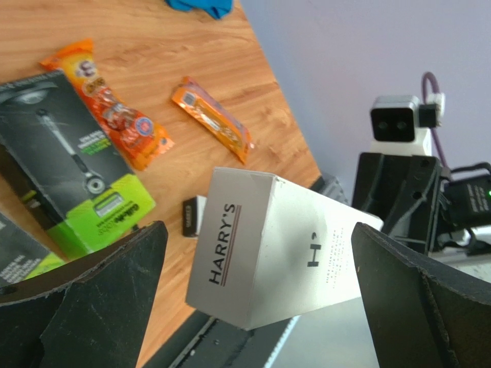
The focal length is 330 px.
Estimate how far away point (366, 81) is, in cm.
77.4
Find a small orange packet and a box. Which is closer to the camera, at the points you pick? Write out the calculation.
Small orange packet: pixel (138, 136), depth ≈ 44.3 cm
Box: pixel (274, 272), depth ≈ 12.4 cm
Depths: 12.4 < 44.3
Closer: box
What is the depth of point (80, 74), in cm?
39.7
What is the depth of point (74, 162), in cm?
34.1
